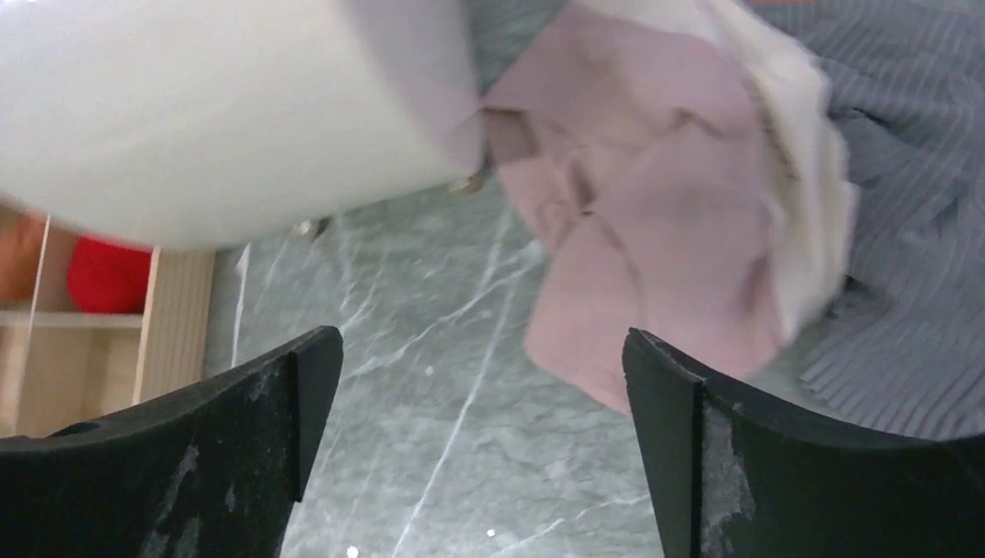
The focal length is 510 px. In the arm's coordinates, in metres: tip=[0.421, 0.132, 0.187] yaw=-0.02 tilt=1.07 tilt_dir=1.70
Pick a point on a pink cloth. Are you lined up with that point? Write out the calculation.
Pink cloth: pixel (627, 142)
Where the gripper would land, going straight down: (567, 354)
Gap right in the picture ≈ 0.040 m
Gap up in the picture ≈ 0.132 m
Picture right, in the arm's axes = (cos(yaw), sin(yaw)) = (cos(-0.02), sin(-0.02)) = (1.000, -0.020)
Picture up, in the arm's axes = (-sin(yaw), cos(yaw)) = (0.020, 1.000)
Move = gap right × picture right + gap up × picture up = 0.040 × (1.000, -0.020) + 0.132 × (0.020, 1.000) = (0.043, 0.131) m
New position = tip + move = (0.421, 0.132) + (0.043, 0.131) = (0.464, 0.263) m
Distance to move = √(0.043² + 0.131²) = 0.138 m
Lined up (within 0.02 m)? 0.138 ≥ 0.02, so no
